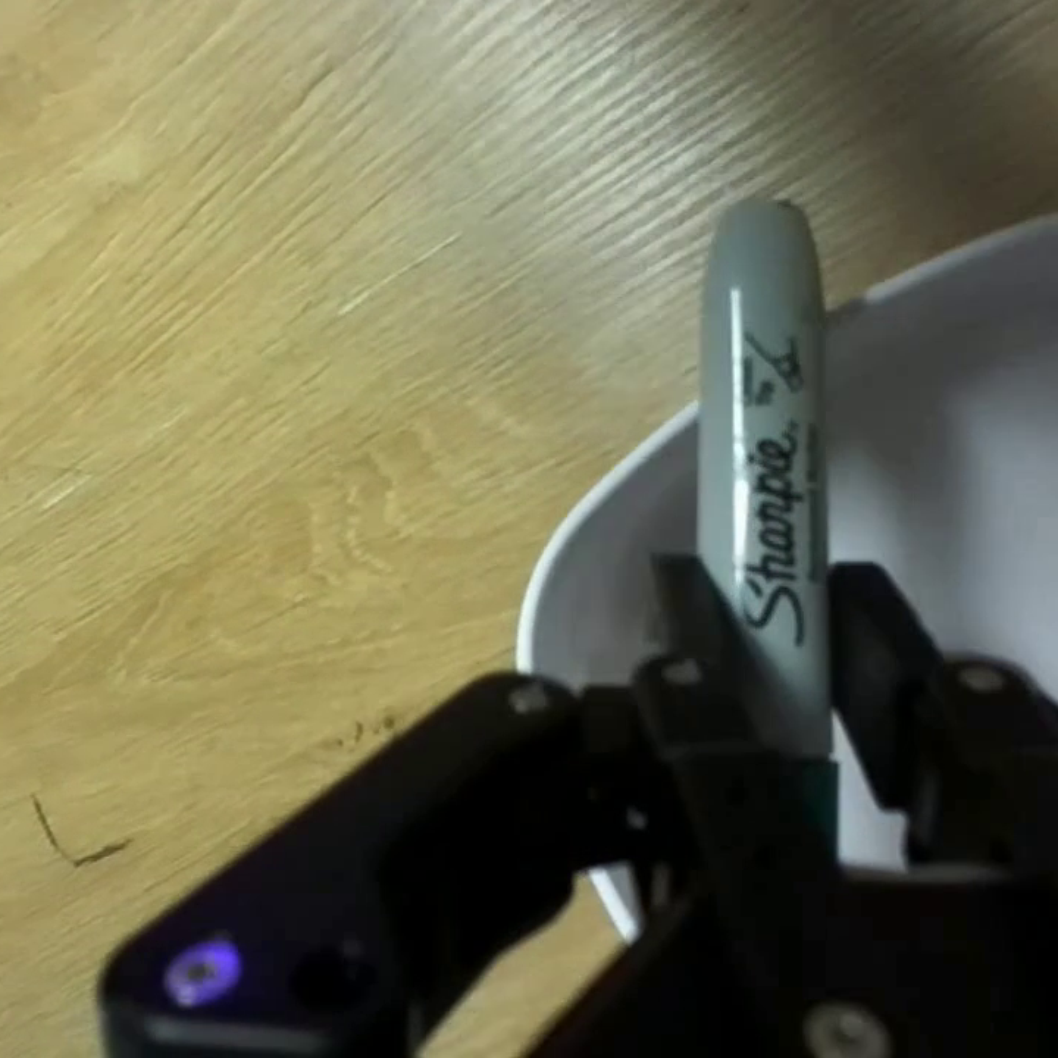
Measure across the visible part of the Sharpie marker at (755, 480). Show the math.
Real span ≈ 1.8 cm
Endpoints: (699, 481), (822, 479)
Span in pixels = sqrt((822 - 699)^2 + (481 - 479)^2) = 123 px
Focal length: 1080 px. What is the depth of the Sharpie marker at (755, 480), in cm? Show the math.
Distance = focal length * real span / span in pixels = 1080 * 1.8 / 123 = 15.8 cm
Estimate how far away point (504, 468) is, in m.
0.296
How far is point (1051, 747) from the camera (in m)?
0.110
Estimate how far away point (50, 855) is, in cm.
36.4
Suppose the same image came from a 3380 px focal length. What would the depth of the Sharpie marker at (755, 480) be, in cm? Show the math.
Distance = focal length * real span / span in pixels = 3380 * 1.8 / 123 = 49.5 cm
